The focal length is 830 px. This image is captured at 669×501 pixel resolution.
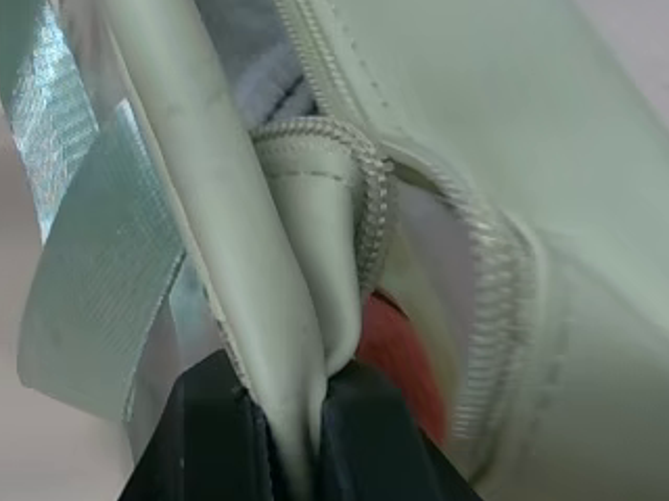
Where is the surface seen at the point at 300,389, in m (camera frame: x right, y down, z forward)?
(-0.003, 0.013, 0.075)

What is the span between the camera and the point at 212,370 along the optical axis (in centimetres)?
7.9

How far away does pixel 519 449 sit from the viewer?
0.096 meters

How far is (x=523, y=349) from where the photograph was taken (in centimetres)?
9.5

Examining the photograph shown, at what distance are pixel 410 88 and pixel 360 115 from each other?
0.015 metres

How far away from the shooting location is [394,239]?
104 mm

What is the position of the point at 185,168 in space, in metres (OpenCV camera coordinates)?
(-0.015, -0.008, 0.083)

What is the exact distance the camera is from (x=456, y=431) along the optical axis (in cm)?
9.5

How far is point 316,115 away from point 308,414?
42 millimetres

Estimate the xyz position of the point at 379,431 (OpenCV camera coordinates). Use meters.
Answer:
(0.004, 0.016, 0.073)

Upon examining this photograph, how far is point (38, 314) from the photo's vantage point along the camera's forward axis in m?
0.139

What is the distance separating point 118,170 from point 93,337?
3.8 cm

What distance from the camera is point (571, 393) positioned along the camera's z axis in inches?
3.80

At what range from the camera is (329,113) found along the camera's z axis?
0.100 meters

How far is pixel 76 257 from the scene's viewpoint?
0.124m
